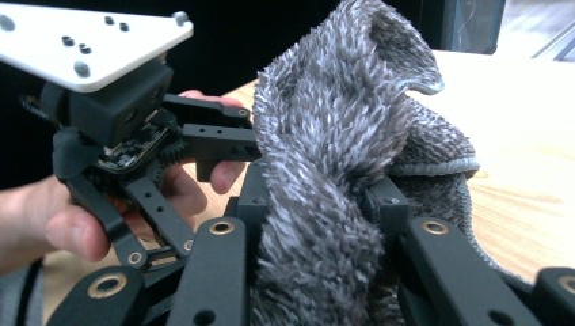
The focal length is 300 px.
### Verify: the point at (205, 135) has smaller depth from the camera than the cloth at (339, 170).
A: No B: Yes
A: No

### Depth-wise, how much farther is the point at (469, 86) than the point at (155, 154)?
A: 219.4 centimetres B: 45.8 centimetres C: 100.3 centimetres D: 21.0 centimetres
D: 21.0 centimetres

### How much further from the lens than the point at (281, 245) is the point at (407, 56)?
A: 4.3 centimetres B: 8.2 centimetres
A: 4.3 centimetres

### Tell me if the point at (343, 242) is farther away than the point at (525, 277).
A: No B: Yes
A: No

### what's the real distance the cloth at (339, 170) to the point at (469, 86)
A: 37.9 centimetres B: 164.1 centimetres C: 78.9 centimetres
A: 37.9 centimetres

